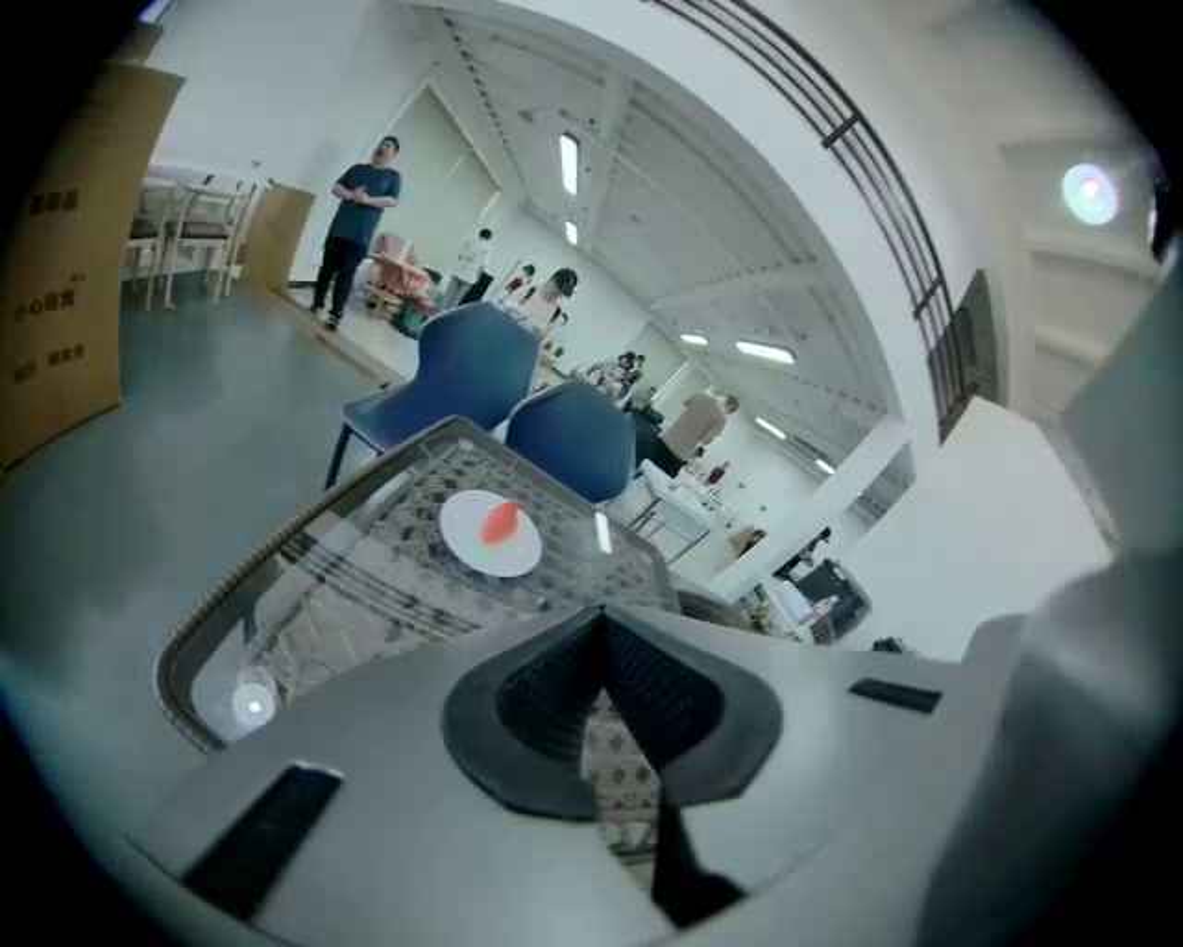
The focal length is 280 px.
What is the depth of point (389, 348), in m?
2.244
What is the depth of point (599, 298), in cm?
483.5
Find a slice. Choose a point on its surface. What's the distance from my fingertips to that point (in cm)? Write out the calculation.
Where the fingertips would meet: pixel (614, 598), depth ≈ 11.0 cm
Slice: pixel (496, 520), depth ≈ 35.7 cm
Ahead = object depth − fingertip depth = 35.7 − 11.0 = 24.7 cm
Right of the fingertips ≈ -13.9 cm
Down from the fingertips ≈ 1.4 cm
Straight-line distance = √(ahead² + right² + down²) = √(24.7² + (-13.9)² + 1.4²) = 28.4 cm
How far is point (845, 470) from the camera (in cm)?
200.4
